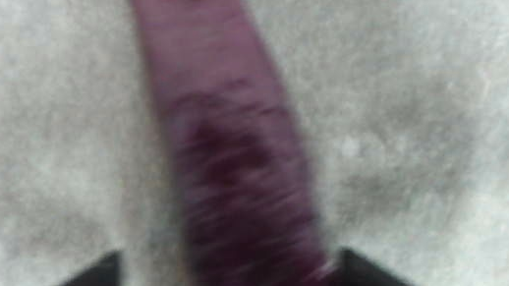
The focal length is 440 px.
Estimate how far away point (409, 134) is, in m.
0.153
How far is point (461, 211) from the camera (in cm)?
15.7
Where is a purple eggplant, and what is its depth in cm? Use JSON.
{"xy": [264, 274], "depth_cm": 12.6}
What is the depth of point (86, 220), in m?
0.143
